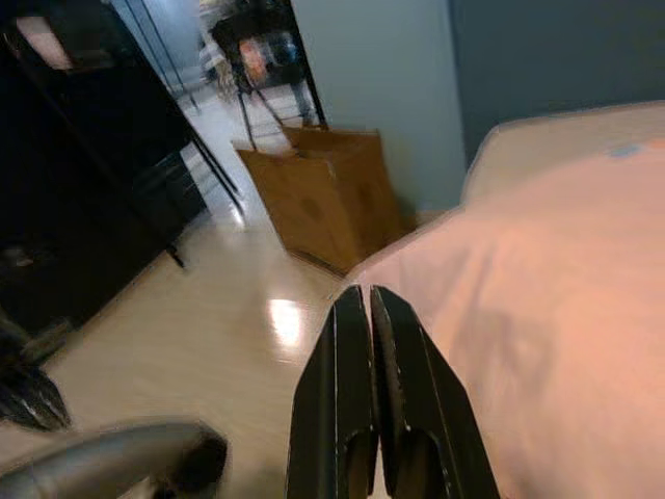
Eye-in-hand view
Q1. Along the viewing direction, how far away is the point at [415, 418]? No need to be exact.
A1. Approximately 7 cm

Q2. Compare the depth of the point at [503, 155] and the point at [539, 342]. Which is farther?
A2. The point at [503, 155]

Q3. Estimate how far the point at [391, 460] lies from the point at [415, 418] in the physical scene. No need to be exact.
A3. Approximately 1 cm

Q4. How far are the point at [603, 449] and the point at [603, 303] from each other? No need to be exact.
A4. Approximately 8 cm

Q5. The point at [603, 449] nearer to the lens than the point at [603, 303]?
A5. Yes

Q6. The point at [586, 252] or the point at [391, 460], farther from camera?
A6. The point at [586, 252]

